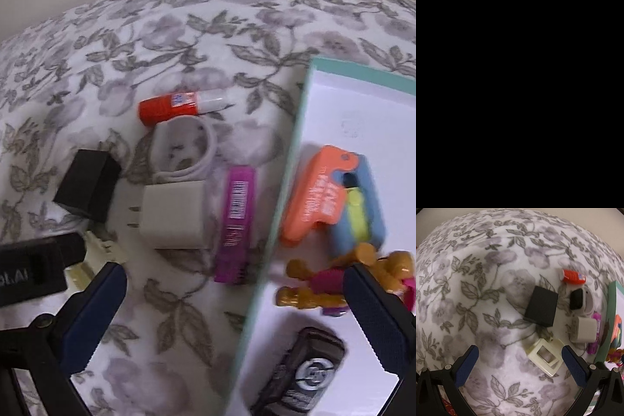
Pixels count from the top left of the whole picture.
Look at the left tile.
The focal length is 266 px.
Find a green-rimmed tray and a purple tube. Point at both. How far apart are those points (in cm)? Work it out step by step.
Green-rimmed tray: at (308, 81), depth ≈ 18.4 cm
Purple tube: at (236, 223), depth ≈ 16.9 cm
Offset across the image ≈ 11.6 cm
Depth offset = 18.4 - 16.9 = 1.5 cm
Straight-line distance = √(offset across the image² + depth offset²) = √(11.6² + 1.5²) = 11.7 cm
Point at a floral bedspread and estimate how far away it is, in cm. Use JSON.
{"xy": [159, 26], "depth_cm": 29.6}
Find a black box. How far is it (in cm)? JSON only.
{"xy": [88, 190], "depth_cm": 17.4}
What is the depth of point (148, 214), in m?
0.162
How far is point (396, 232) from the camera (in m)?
0.157
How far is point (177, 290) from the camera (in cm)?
16.5
